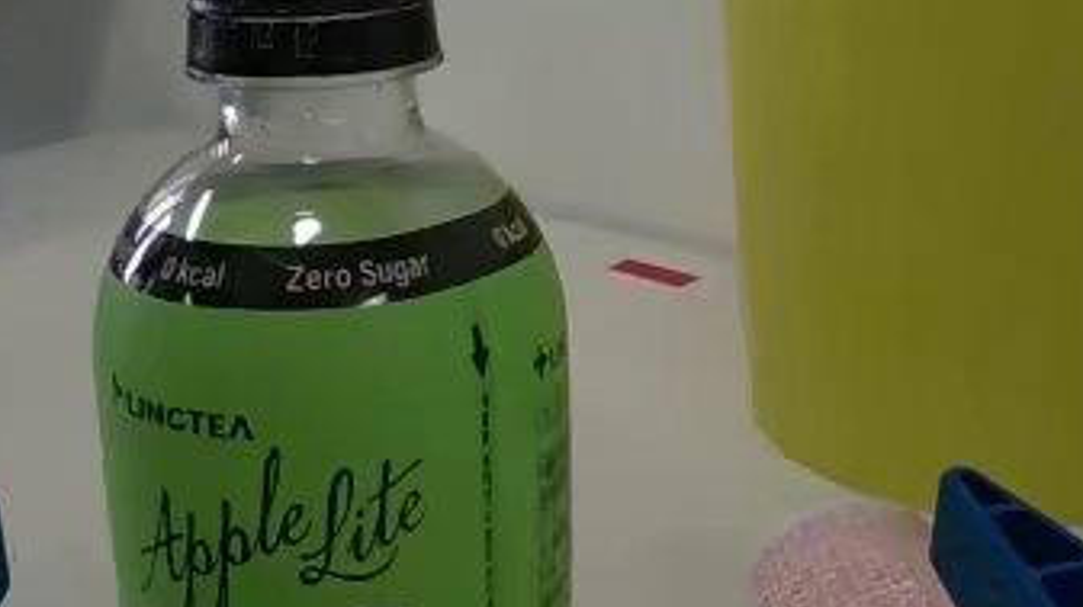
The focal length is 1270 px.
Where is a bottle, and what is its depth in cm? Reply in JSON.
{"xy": [332, 390], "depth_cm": 14.2}
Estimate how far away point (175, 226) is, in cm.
15.4
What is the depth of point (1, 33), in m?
1.103
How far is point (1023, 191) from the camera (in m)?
0.360
